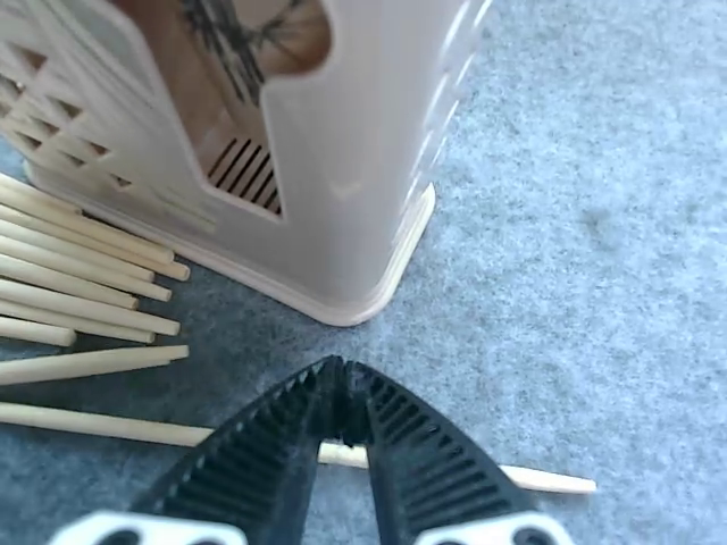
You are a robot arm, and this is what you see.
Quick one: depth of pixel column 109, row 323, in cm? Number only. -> 16.2
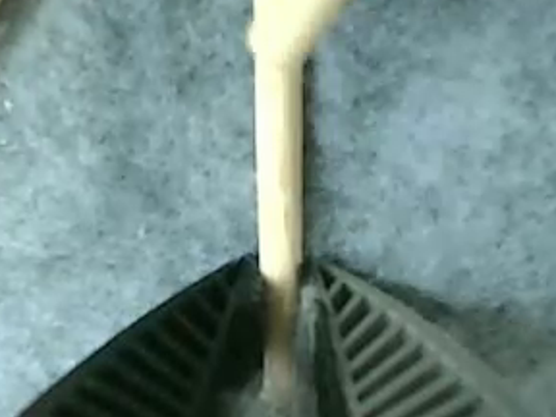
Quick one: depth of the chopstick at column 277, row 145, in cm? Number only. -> 10.6
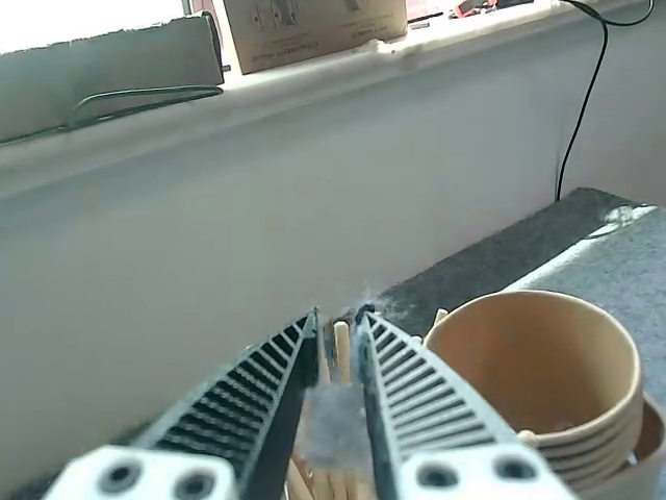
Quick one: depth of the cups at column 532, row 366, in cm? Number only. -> 21.1
